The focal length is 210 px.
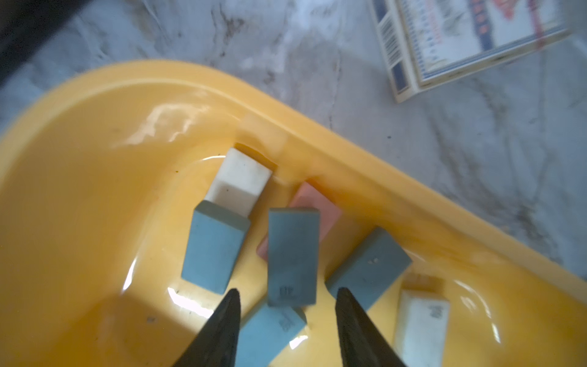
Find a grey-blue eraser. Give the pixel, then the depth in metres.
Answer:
(292,257), 0.098 metres

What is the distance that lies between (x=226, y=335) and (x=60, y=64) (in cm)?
15.5

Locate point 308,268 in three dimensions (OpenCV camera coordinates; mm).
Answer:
(9, 38, 99)

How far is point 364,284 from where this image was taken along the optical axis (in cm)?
11.0

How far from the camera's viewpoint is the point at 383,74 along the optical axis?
12.0 centimetres

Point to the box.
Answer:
(79,133)

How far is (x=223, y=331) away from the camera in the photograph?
0.235 ft

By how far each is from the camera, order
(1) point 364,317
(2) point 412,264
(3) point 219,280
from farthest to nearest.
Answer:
1. (2) point 412,264
2. (3) point 219,280
3. (1) point 364,317

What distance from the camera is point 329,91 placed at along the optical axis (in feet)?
0.390

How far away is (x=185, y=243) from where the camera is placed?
0.115 metres

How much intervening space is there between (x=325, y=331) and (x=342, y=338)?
3.8 centimetres

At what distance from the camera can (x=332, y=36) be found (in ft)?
0.385

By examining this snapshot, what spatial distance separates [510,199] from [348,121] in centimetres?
11.1

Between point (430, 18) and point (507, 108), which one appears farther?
point (507, 108)

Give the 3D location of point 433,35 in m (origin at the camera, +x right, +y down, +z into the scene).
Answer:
(0.071, -0.068, 0.102)

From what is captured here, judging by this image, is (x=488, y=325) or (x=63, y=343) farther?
(x=488, y=325)

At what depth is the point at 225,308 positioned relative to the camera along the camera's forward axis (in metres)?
0.081

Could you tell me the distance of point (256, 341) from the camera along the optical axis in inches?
4.25

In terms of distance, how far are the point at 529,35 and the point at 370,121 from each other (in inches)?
3.23
